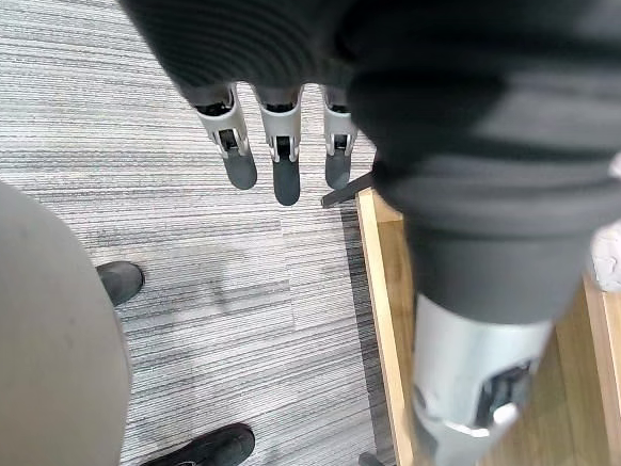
Prompt: From where the camera stands, is the point at (279, 164) or the point at (550, 116) closer?
Response: the point at (550, 116)

Prompt: From where the camera stands, is the point at (332, 419) or the point at (587, 47) closer?
Response: the point at (587, 47)

Prompt: From where the camera stands, is the point at (593, 263) or the point at (176, 263) closer?
Response: the point at (593, 263)

Prompt: What is the true 3D distance from the point at (332, 419) to the point at (593, 263)?
Response: 51.0 cm

Prompt: Measure the point at (279, 164) to the point at (477, 346), straight line.
Response: 12.0 cm

Prompt: What's the range from the camera to the point at (477, 346)?
Response: 6.3 cm

